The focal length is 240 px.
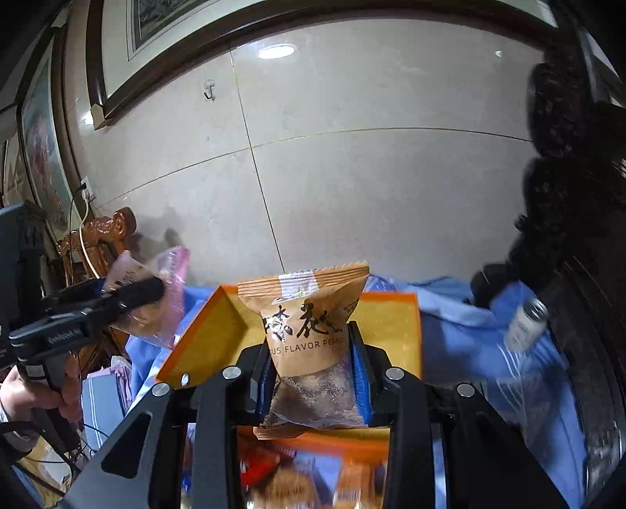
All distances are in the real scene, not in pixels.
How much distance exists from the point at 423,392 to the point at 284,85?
413 millimetres

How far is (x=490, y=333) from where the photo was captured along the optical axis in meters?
0.33

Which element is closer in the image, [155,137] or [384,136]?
[384,136]

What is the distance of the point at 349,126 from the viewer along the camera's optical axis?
0.33 m

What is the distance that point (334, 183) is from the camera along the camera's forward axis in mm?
388

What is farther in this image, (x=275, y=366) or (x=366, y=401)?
(x=275, y=366)

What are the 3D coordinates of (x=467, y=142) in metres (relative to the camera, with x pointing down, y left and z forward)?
(-0.195, -0.243, 0.288)

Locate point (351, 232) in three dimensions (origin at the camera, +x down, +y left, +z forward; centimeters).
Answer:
(-6.2, -6.9, 43.4)

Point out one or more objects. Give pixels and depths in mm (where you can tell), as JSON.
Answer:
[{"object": "brown peanut packet", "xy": [309, 332], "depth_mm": 91}, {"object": "carved wooden chair", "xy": [102, 234]}, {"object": "can", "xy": [525, 320]}]

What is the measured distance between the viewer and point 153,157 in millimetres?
419

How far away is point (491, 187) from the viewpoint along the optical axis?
315mm

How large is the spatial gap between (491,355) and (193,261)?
0.68 meters

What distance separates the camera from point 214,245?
525mm

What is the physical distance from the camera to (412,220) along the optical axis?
0.39 meters

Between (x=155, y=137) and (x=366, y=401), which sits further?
(x=155, y=137)

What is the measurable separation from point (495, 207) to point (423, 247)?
0.16 meters

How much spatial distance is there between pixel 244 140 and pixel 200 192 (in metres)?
0.16

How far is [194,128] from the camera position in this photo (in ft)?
1.21
